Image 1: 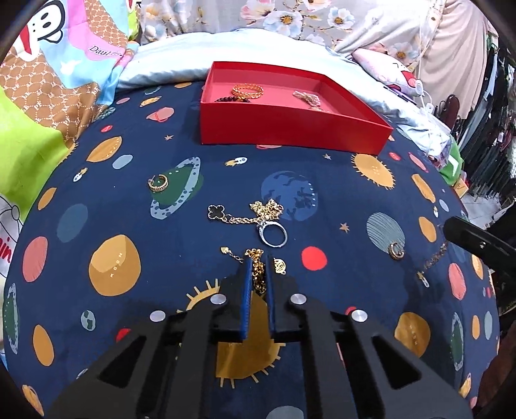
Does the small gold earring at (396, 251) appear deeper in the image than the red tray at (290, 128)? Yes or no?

No.

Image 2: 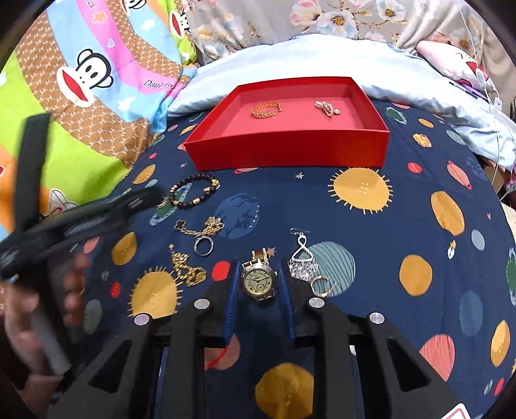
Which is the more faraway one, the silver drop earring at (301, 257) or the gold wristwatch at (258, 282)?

The silver drop earring.

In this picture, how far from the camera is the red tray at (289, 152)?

209 mm.

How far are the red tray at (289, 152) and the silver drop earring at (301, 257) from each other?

115 mm.

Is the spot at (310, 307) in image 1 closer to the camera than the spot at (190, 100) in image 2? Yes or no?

Yes.

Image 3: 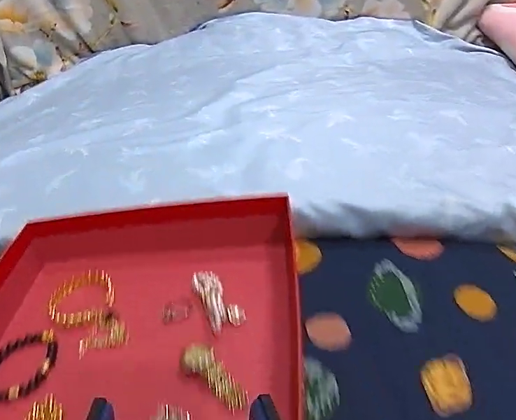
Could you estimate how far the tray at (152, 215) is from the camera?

357 mm.

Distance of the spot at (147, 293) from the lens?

330 mm.

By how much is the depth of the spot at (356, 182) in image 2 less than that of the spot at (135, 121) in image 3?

400 mm.

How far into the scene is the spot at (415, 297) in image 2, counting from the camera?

110 mm.

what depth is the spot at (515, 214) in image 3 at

353 mm.

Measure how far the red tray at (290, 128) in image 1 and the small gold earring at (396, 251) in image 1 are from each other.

162 mm.

